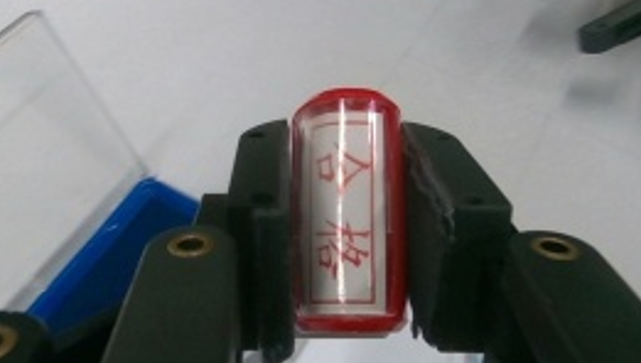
Input: Now find how far the spot at column 209, row 101 is from the blue case at pixel column 109, row 261.
Output: Roughly 11.2 centimetres
Input: Now find how far the spot at column 426, row 57 is from the spot at column 300, row 84.
Output: Roughly 8.2 centimetres
Input: Now find how far the spot at column 502, row 77 is from the spot at column 345, row 288.
Output: Roughly 26.8 centimetres
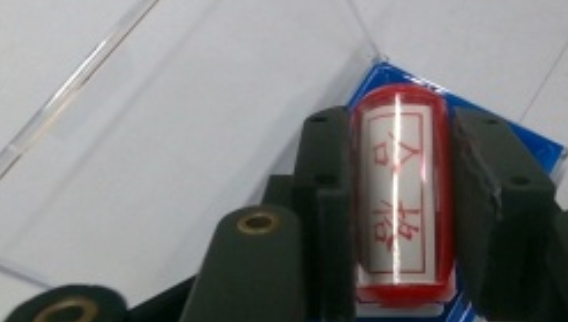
Input: Now find how far the red stamp at pixel column 401, row 192 is from the spot at column 97, row 150.
Output: Roughly 17.5 centimetres
Input: Now find how far the spot at column 477, row 44 is from the spot at column 19, row 261.
Output: Roughly 21.8 centimetres
Input: Now find how far the spot at column 438, row 134 is from the spot at column 40, row 102.
Output: Roughly 21.3 centimetres
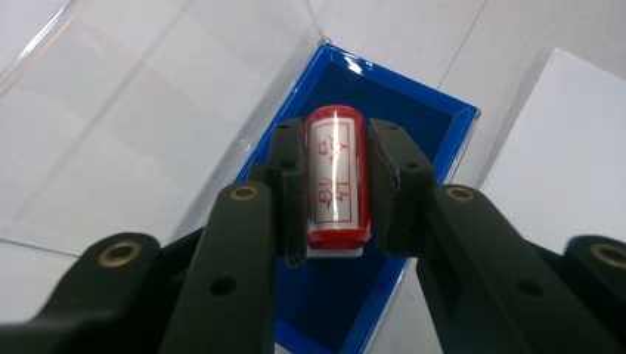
Input: Now find how far the spot at column 359, row 260 is from the red stamp at pixel column 337, row 179.
Output: Roughly 4.8 centimetres
Input: Now find how far the spot at column 573, row 103 is from the spot at column 37, row 87.
Output: Roughly 29.3 centimetres
Input: Now find how far the spot at column 210, row 235 is from the spot at column 477, row 317.
Output: Roughly 5.2 centimetres
